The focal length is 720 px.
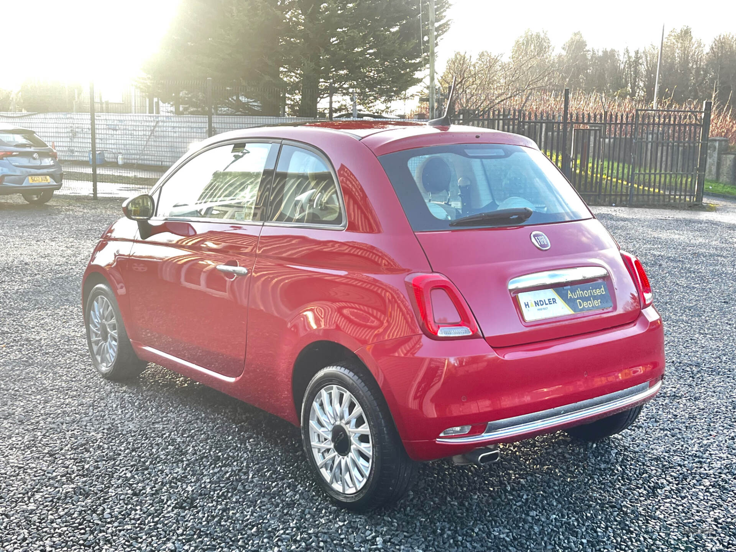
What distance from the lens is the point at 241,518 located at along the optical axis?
3160 millimetres

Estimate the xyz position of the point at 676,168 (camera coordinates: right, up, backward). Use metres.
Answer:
(7.82, 2.71, -18.25)

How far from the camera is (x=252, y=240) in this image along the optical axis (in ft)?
12.1

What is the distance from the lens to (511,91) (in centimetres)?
3053

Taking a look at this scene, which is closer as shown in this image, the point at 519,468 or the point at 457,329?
the point at 457,329

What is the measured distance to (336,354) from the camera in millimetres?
3316

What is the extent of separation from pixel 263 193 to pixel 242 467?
1416 mm

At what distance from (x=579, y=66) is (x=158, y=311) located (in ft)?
267

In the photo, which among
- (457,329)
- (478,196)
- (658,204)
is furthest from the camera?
(658,204)

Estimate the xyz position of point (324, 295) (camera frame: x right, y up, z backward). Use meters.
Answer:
(-0.19, -0.09, -3.21)

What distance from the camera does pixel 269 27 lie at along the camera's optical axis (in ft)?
86.4

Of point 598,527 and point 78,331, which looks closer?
point 598,527

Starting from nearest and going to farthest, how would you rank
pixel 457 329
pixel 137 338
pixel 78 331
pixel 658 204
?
pixel 457 329, pixel 137 338, pixel 78 331, pixel 658 204

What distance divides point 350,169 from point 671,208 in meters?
16.8

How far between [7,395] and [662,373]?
3.98 m

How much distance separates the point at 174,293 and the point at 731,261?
8.78 m

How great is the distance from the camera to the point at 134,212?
453 cm

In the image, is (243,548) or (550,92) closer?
(243,548)

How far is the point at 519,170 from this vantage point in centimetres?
362

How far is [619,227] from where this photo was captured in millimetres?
13727

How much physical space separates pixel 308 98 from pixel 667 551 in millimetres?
25385

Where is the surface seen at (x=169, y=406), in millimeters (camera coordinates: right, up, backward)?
(-1258, -824, -4559)

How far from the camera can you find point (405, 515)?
319 centimetres
